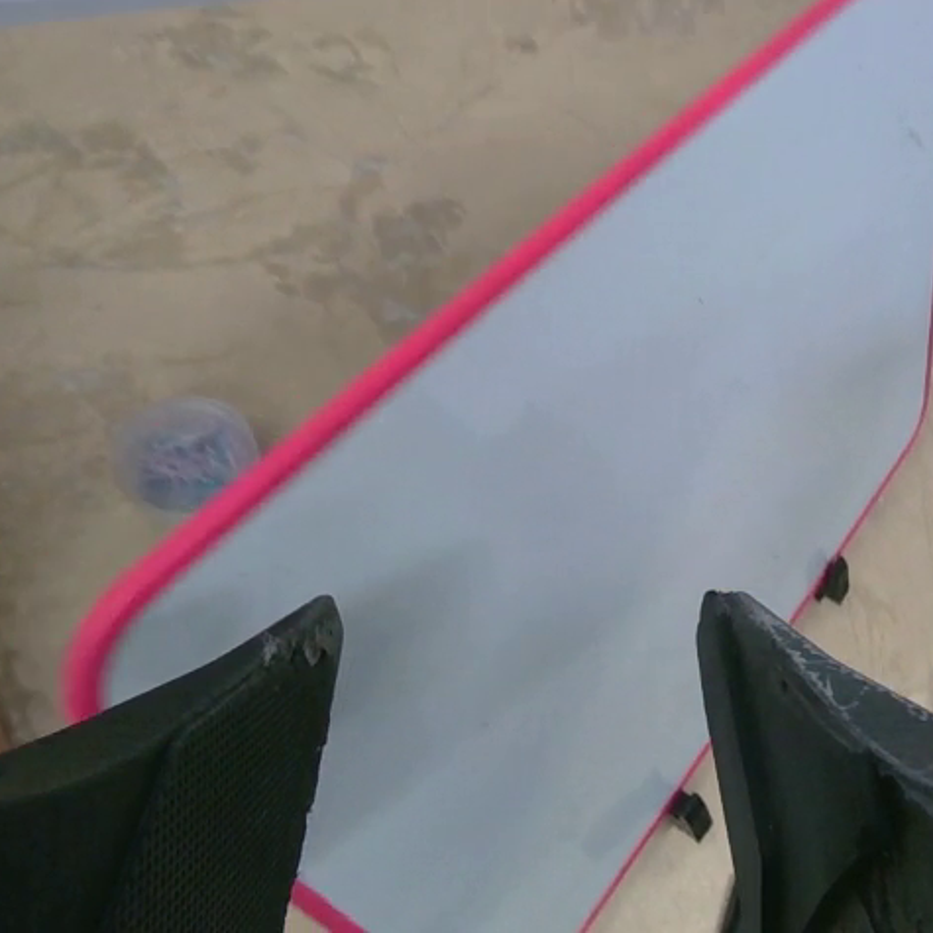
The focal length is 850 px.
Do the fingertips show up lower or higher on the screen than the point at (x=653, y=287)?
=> lower
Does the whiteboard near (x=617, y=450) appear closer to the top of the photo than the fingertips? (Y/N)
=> Y
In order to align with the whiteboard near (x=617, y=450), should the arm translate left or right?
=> right
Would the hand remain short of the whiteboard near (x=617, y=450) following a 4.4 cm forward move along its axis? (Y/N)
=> Y
